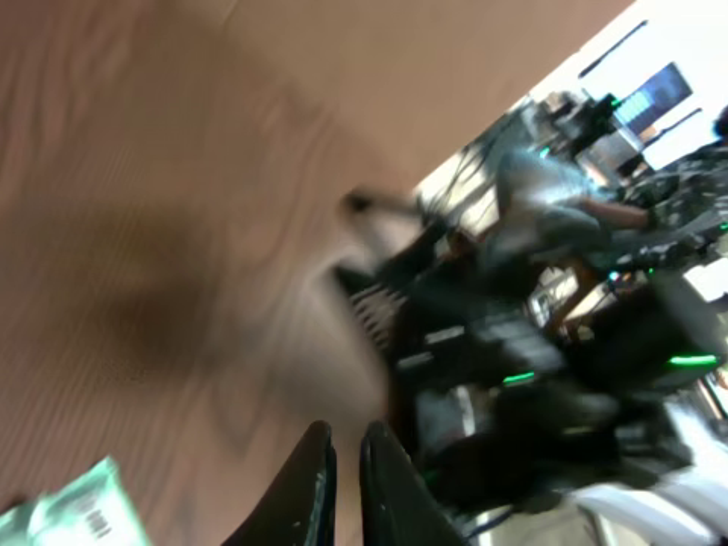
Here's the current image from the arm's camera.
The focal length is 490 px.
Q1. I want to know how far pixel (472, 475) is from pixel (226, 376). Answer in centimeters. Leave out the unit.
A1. 21.3

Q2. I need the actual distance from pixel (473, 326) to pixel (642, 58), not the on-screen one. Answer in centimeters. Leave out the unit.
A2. 318.6

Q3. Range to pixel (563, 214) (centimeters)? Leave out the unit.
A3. 26.3

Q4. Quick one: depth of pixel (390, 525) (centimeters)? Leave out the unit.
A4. 5.8

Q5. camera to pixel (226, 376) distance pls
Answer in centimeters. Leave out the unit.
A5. 39.0

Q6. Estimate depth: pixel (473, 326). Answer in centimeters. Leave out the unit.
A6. 25.3

